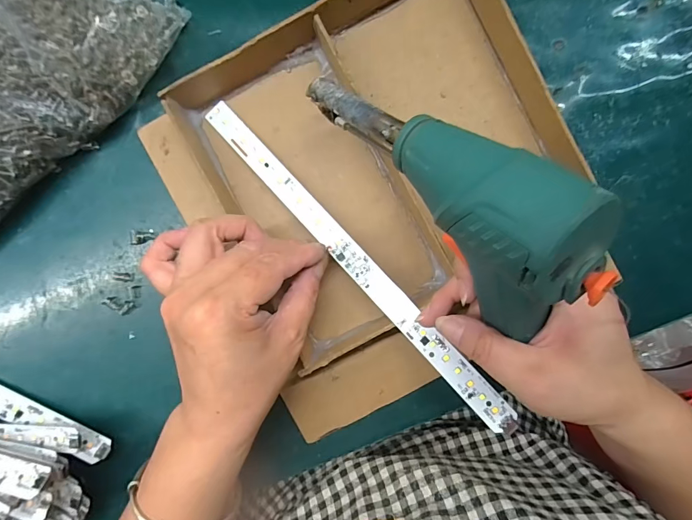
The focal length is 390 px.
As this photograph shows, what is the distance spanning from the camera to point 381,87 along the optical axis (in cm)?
28.2

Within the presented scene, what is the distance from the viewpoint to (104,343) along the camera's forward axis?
0.955ft

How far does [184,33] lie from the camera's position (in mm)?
293

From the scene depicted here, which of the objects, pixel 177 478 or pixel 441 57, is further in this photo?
pixel 441 57

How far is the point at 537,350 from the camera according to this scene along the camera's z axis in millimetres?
190

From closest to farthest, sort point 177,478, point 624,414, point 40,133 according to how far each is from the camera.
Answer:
point 624,414 → point 177,478 → point 40,133

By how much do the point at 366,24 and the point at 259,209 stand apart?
151 mm

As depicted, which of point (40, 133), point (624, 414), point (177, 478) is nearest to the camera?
point (624, 414)

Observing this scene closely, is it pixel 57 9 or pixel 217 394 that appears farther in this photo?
pixel 57 9

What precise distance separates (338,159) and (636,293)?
233mm

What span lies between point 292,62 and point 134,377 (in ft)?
0.831

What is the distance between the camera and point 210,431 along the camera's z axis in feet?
0.707

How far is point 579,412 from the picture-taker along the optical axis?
18.7cm

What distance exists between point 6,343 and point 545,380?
36.4 cm

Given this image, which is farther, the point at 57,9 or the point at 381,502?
the point at 57,9

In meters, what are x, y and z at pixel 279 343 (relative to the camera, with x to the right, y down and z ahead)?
(-0.037, 0.047, 0.221)

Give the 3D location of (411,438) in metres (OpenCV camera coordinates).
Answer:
(0.050, 0.136, 0.294)

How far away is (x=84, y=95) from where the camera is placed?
0.882ft

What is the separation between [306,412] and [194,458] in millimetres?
86

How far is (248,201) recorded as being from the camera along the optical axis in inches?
11.26

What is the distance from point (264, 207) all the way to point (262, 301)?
98 mm

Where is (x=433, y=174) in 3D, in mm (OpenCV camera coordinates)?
(35, -34, 156)

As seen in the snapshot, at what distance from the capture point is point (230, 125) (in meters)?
0.285
